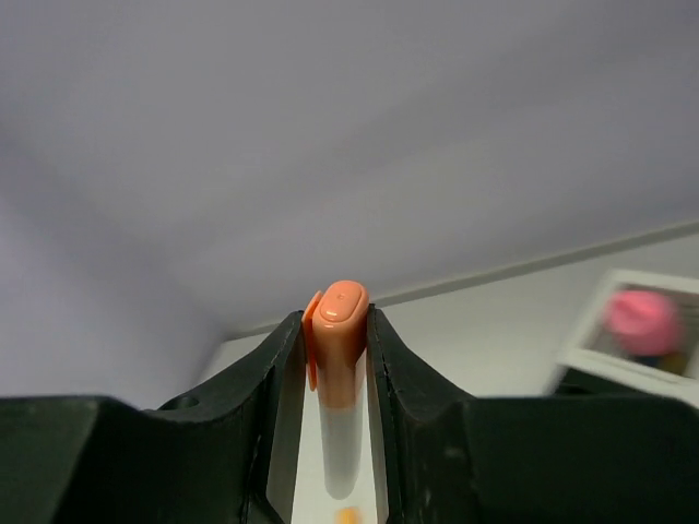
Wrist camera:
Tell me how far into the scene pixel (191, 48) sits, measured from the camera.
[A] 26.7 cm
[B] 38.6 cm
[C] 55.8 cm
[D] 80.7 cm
C
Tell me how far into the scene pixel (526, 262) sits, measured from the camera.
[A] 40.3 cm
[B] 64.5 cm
B
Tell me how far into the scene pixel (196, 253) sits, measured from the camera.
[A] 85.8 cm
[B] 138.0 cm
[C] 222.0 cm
A
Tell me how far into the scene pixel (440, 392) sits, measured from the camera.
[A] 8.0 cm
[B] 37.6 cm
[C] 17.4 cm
A
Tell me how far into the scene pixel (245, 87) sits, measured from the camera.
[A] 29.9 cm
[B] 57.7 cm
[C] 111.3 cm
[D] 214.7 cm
B
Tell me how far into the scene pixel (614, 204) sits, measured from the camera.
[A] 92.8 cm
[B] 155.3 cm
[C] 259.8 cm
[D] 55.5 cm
D
